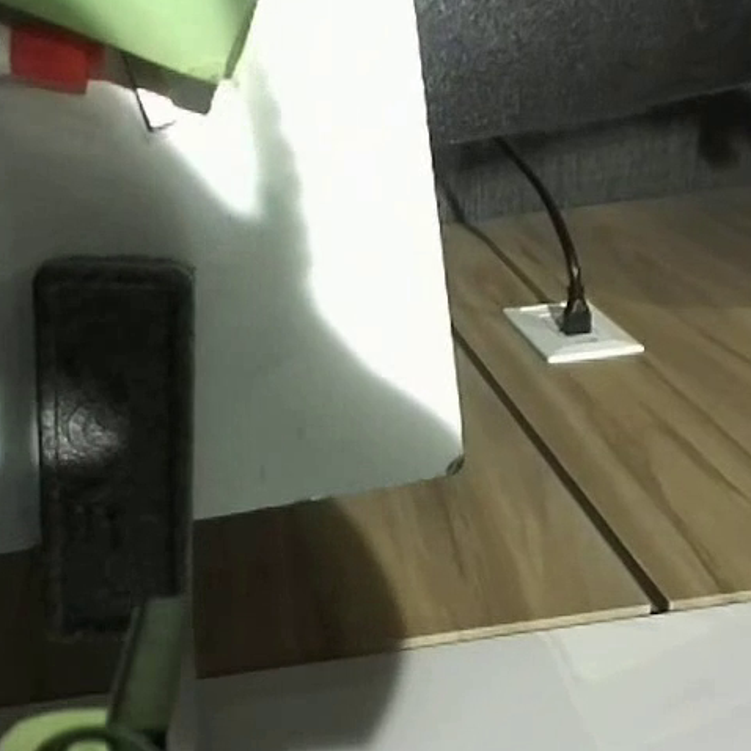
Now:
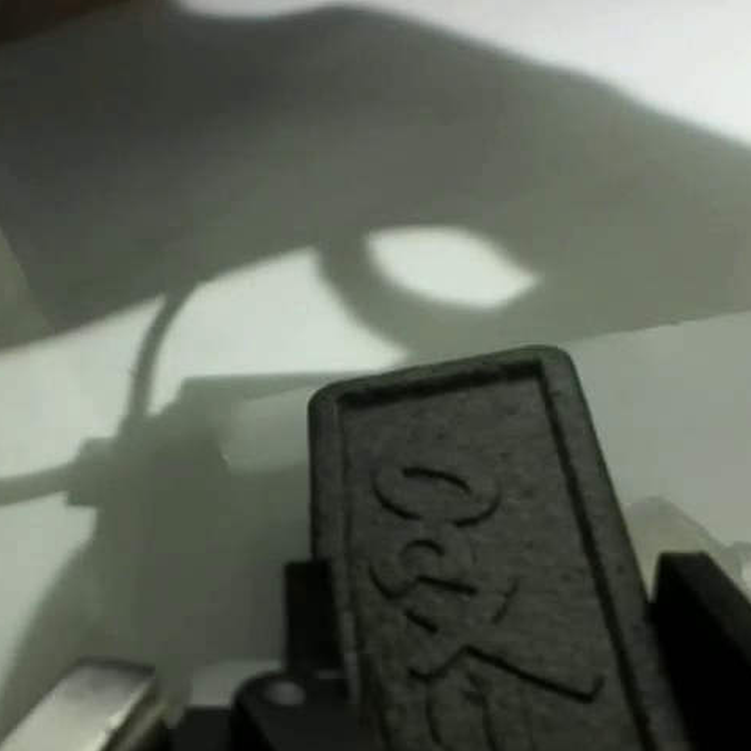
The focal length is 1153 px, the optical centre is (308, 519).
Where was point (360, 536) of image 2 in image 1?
moved
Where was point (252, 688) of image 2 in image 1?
on the gripper
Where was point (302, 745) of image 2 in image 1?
on the gripper
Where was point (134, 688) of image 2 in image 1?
on the gripper
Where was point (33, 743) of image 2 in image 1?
on the gripper
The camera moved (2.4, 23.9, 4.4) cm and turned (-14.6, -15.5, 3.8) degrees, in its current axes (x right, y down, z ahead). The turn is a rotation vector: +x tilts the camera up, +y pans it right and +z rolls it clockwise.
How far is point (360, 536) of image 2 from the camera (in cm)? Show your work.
Match in image 1: it moved, so can't triangulate
Depth by eye ≈ 17.8 cm
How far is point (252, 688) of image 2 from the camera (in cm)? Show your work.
Match in image 1: it moves with the camera, so can't triangulate
Depth by eye ≈ 12.6 cm
